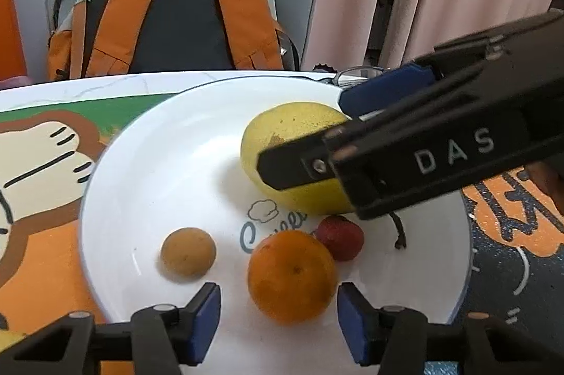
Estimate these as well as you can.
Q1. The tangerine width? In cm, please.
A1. 4.1

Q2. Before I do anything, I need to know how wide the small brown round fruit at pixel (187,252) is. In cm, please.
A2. 2.8

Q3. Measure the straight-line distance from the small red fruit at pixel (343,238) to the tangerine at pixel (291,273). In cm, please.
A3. 4.4

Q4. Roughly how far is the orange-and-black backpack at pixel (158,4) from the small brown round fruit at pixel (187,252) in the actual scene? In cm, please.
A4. 43.7

